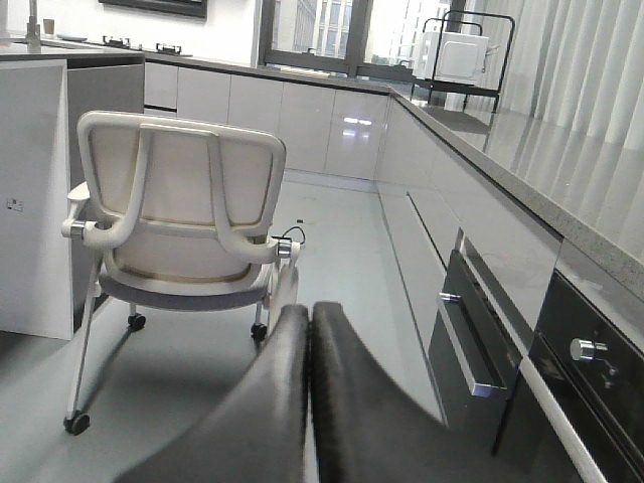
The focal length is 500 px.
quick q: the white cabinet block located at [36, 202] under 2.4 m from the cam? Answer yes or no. Yes.
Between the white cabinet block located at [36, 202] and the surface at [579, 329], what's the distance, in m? 1.48
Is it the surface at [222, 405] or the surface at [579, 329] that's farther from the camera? surface at [579, 329]
